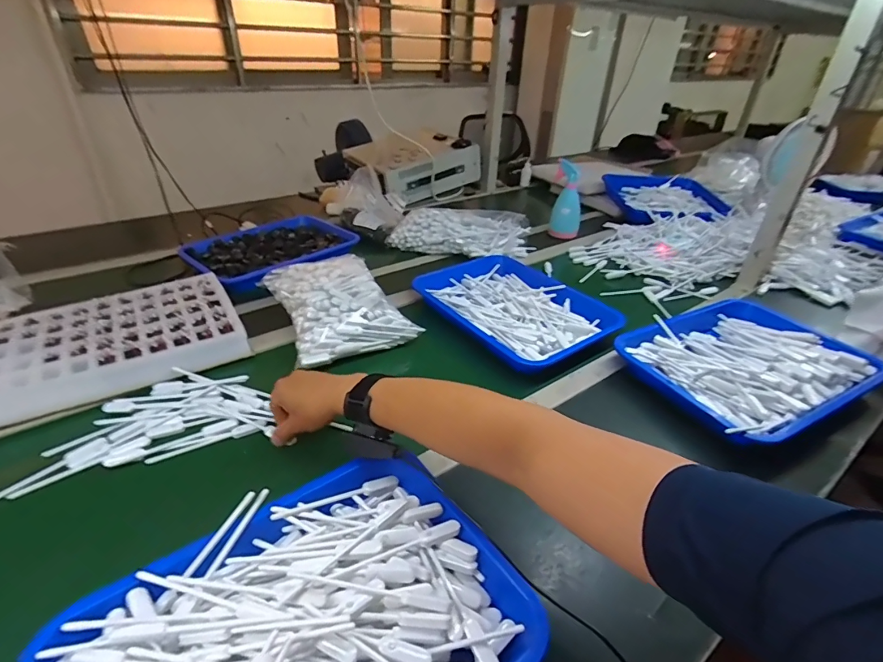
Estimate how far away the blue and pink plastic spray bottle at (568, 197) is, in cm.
124.7
